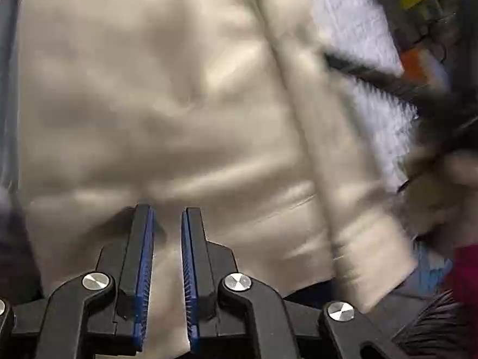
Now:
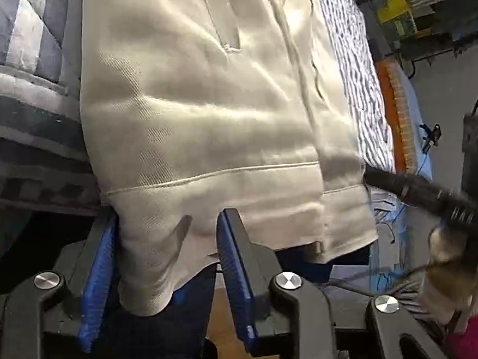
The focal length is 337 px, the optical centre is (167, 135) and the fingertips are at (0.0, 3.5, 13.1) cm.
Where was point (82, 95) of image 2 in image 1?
[18, 198]
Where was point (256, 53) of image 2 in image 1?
[229, 97]
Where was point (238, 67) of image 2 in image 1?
[199, 125]
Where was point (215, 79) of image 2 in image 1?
[163, 153]
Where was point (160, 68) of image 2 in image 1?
[96, 156]
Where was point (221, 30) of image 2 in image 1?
[180, 84]
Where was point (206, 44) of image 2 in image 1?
[151, 116]
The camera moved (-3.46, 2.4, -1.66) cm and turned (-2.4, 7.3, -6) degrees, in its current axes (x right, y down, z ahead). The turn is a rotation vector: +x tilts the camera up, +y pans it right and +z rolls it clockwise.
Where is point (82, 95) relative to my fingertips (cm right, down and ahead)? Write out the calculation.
In image 1: (18, 198)
Lens distortion: too large to triangulate
Depth: about 11.4 cm
Right of the camera = (x - centre x) * depth / focal length = (82 - 167) * 11.4 / 337 = -2.9 cm
Down from the camera = (y - centre y) * depth / focal length = (95 - 135) * 11.4 / 337 = -1.4 cm
Offset = (right, down, depth) - fingertips = (-2.9, -1.4, 11.4) - (0.0, 3.5, 13.1) = (-2.9, -4.9, -1.7) cm
Between the fingers? no
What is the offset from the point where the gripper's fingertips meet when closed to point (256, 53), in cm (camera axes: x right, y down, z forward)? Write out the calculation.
In image 1: (229, 97)
Lens distortion: small
With the camera's turn undone = (229, 97) rotated by (2.4, -7.3, 6) degrees = (190, 88)
Shift in x = 190 - 256 = -66 px
Pixels from centre = 190 - 167 = 23 px
Depth = (focal length * move right - pixels from centre * move ahead) / shift = (337 * (-3.46) - 23 * (-1.66)) / (-66) = (-1166.02 - (-38.18)) / (-66) = -1127.84 / (-66) = 17.1 cm
Right of the camera: about 4.8 cm
Down from the camera: about -4.4 cm
Offset = (right, down, depth) - fingertips = (4.8, -4.4, 17.1) - (0.0, 3.5, 13.1) = (4.8, -7.9, 4.0) cm
Between the fingers? no
